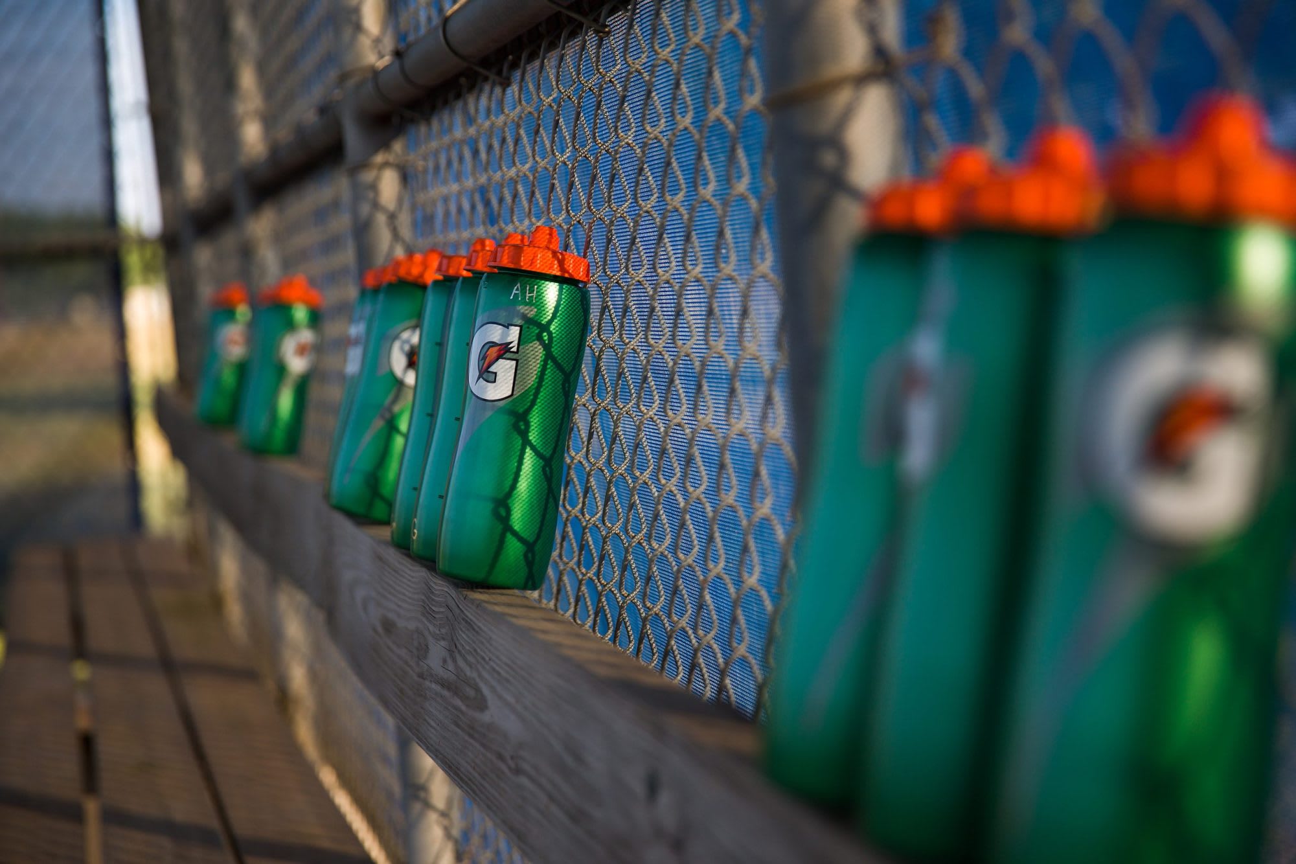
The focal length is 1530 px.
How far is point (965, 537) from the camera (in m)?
0.570
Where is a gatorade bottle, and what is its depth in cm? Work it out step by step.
Location: (853, 496)
Opposite edges: (801, 791), (951, 154)
Span in pixels = sqrt((951 - 801)^2 + (791 - 154)^2) = 654 px
Real span: about 26.5 cm
Distance = focal length * real span / span in pixels = 1530 * 26.5 / 654 = 62.0 cm
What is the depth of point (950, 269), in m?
0.572
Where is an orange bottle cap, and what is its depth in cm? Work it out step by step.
Location: (1041, 189)
Opposite edges: (959, 224), (1096, 166)
Span in pixels = sqrt((1096 - 959)^2 + (224 - 166)^2) = 149 px
Real span: about 5.5 cm
Distance = focal length * real span / span in pixels = 1530 * 5.5 / 149 = 56.5 cm
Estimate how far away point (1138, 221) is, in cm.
51.5
